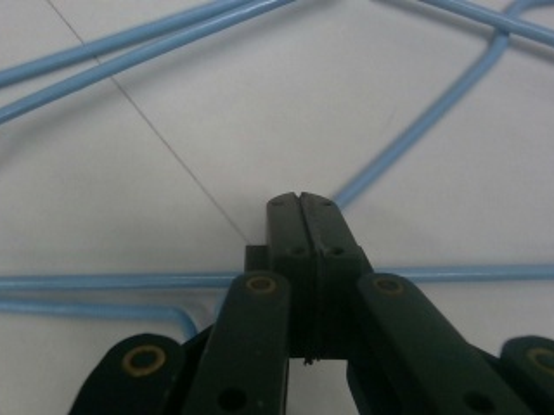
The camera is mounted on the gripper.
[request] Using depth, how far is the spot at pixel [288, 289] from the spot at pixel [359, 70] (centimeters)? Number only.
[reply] 9.0
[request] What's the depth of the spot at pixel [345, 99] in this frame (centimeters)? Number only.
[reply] 12.8
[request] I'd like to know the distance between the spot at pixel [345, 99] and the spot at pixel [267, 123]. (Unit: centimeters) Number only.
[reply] 2.8
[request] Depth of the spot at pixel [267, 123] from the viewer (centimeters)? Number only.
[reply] 12.6
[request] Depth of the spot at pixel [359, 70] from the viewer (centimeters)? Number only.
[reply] 12.9
